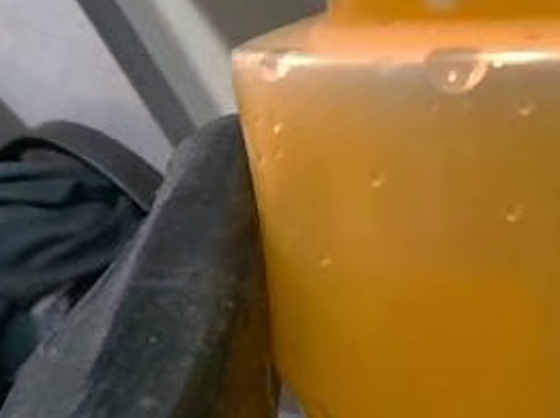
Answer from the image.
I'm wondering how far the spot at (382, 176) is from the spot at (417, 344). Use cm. 1.4
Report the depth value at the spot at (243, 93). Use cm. 7.2
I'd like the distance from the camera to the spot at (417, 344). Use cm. 6.7
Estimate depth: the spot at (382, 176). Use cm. 6.3
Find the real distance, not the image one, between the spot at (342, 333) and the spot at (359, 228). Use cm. 1.0
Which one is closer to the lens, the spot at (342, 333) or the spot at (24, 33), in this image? spot at (342, 333)
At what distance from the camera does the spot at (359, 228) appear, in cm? 6.5
